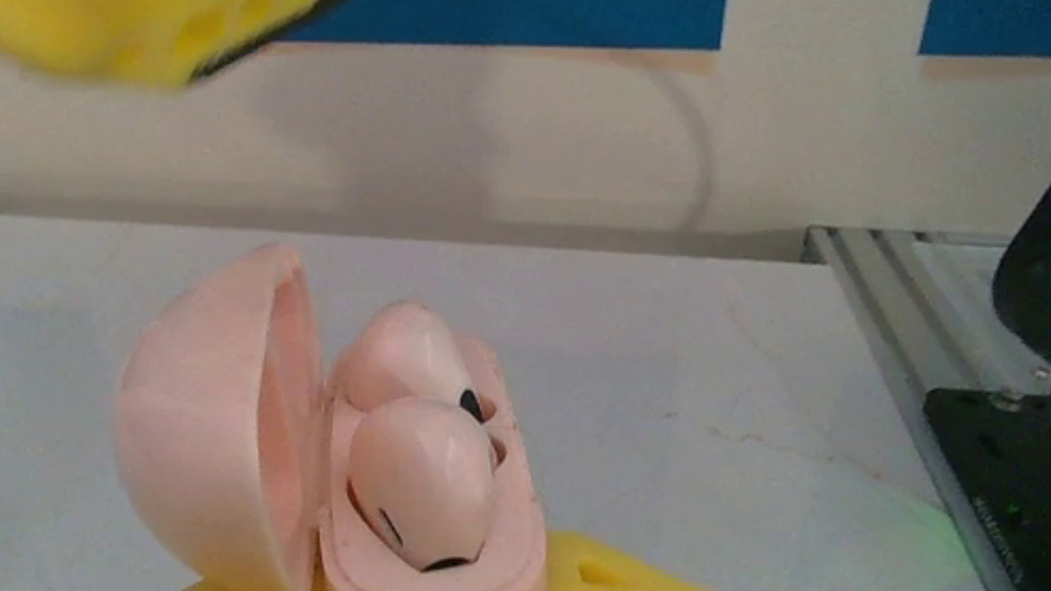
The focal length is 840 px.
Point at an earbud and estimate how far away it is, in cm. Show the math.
Location: (421, 457)
Endpoints: (421, 400), (421, 570)
Size in the image = 570 - 400 = 170 px
Actual size ≈ 1.4 cm
Distance = focal length × actual size / size in the image = 840 × 1.4 / 170 = 6.9 cm
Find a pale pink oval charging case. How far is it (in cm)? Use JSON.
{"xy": [231, 425], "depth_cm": 6.5}
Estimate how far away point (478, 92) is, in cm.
60.9
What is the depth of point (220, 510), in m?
0.064
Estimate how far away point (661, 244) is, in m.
0.631
